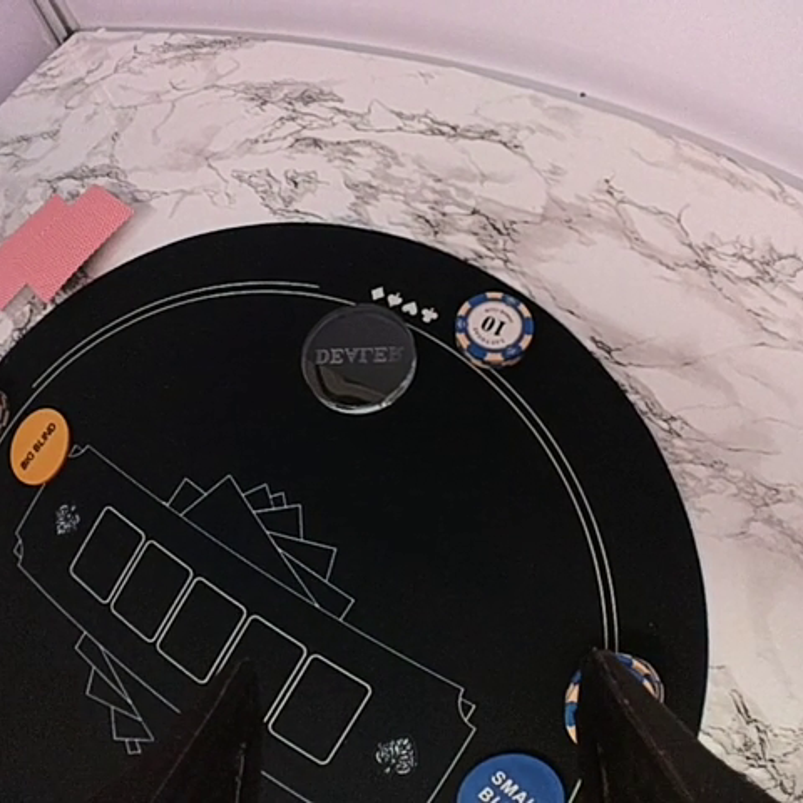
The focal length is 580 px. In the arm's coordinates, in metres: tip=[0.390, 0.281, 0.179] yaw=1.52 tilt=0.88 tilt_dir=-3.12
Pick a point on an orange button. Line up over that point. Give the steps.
Orange button: pixel (44, 435)
Spot straight below the gripper: (449, 659)
Gap right in the picture ≈ -0.242 m
Gap up in the picture ≈ 0.115 m
Picture right, in the arm's axes = (cos(yaw), sin(yaw)) = (cos(1.52), sin(1.52)) = (0.051, 0.999)
Picture up, in the arm's axes = (-sin(yaw), cos(yaw)) = (-0.999, 0.051)
Move = gap right × picture right + gap up × picture up = -0.242 × (0.051, 0.999) + 0.115 × (-0.999, 0.051) = (-0.127, -0.236) m
Target = tip + move = (0.390, 0.281) + (-0.127, -0.236) = (0.263, 0.045) m
Distance to move = √((-0.127)² + (-0.236)²) = 0.268 m
Lined up to begin with (within 0.02 m)? 0.268 ≥ 0.02, so no
